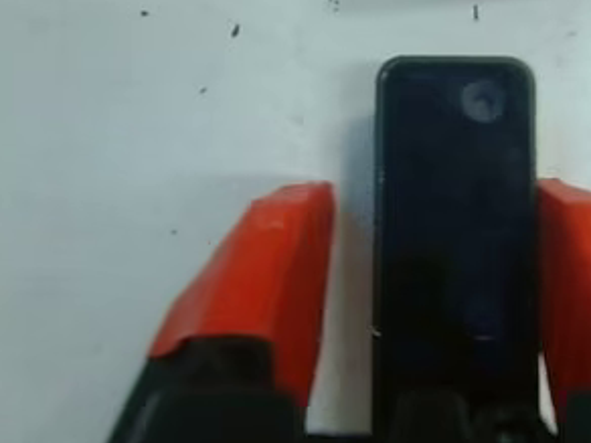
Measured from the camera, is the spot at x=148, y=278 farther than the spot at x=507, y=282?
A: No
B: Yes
B
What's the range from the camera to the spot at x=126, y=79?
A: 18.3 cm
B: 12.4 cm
B
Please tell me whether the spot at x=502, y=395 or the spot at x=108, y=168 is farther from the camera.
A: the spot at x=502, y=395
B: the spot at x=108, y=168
B
